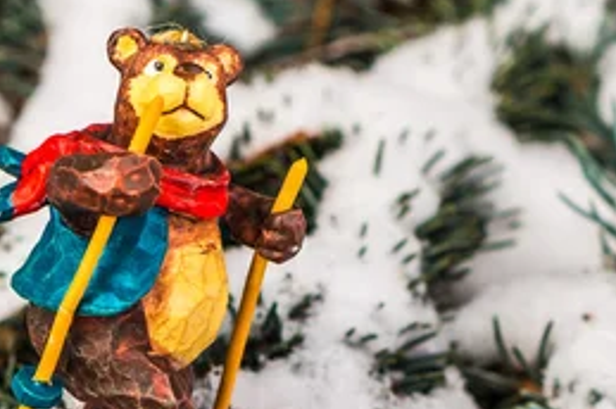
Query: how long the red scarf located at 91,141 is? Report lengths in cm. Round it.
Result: approximately 4 cm
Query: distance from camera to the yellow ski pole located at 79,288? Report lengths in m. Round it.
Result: approximately 0.36 m
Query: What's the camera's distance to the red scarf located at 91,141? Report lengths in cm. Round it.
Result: approximately 38 cm
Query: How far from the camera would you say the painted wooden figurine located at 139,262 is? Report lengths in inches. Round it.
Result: approximately 15 in
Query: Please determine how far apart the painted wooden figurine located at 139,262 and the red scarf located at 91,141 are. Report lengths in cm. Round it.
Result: approximately 3 cm
